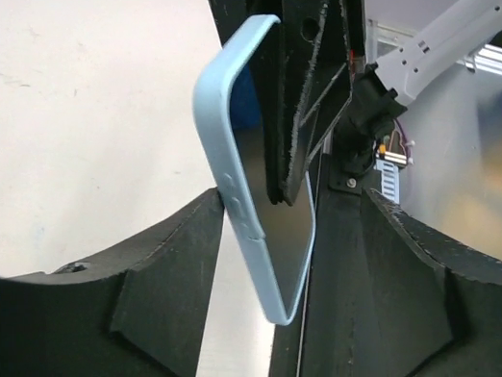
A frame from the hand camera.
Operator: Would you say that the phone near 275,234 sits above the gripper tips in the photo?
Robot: No.
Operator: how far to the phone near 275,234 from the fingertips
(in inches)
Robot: Approximately 1.2 in.
